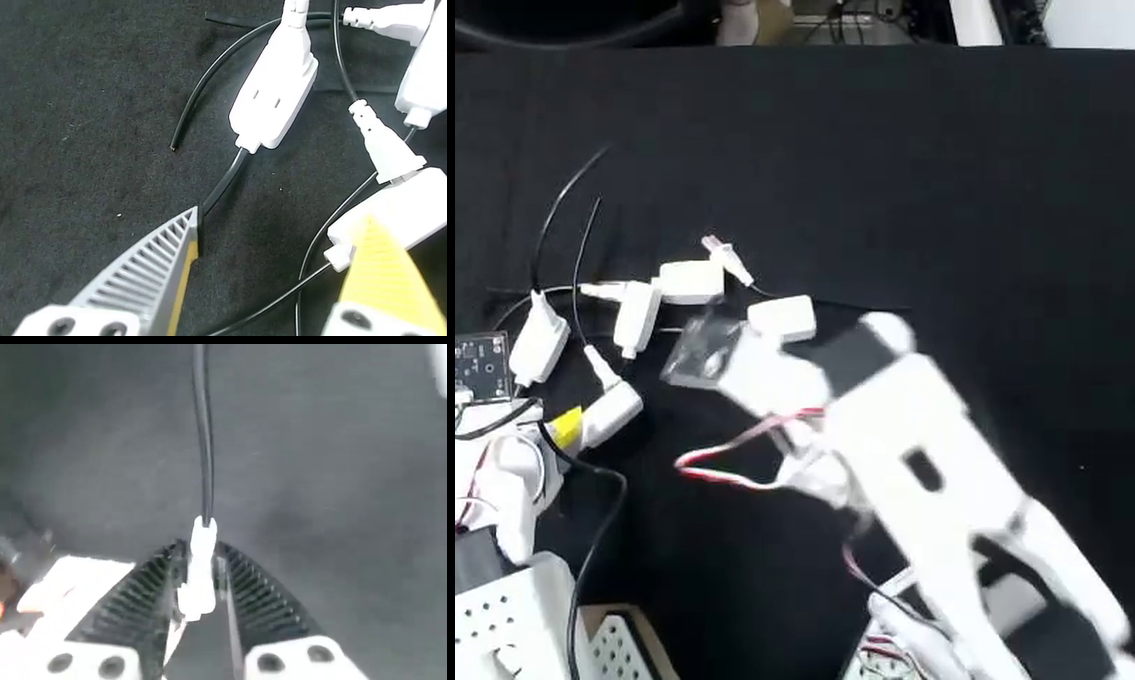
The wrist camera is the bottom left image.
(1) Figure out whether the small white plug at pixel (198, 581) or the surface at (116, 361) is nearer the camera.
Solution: The small white plug at pixel (198, 581) sits closer.
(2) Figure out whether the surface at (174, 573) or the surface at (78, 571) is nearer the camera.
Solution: The surface at (174, 573) sits closer.
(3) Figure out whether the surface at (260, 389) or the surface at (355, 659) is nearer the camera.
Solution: The surface at (260, 389) sits closer.
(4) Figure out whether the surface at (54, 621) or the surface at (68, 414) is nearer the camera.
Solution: The surface at (68, 414) sits closer.
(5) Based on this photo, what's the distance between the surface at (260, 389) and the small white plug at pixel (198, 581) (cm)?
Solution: Roughly 10.0 centimetres in a straight line.
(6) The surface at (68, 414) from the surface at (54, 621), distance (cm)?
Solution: Roughly 14.1 centimetres.
